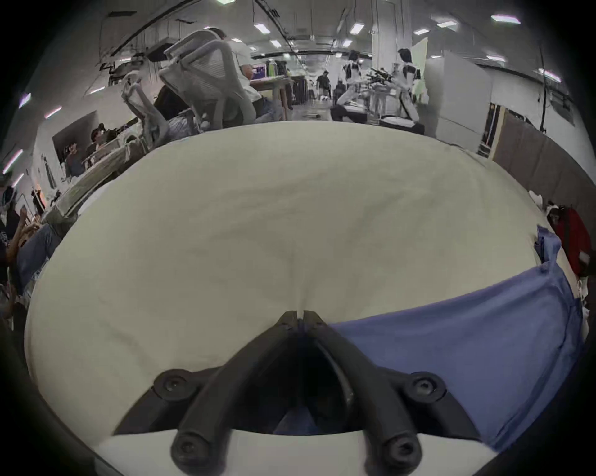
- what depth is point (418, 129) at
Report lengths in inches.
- approximately 74.7in
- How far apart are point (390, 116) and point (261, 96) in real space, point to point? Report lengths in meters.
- approximately 2.322m
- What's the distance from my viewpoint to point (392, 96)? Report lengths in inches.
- approximately 84.8in
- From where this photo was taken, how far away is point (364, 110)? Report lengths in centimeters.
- approximately 260.4cm
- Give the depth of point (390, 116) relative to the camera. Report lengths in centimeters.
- approximately 209.6cm
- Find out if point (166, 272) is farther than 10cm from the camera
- yep
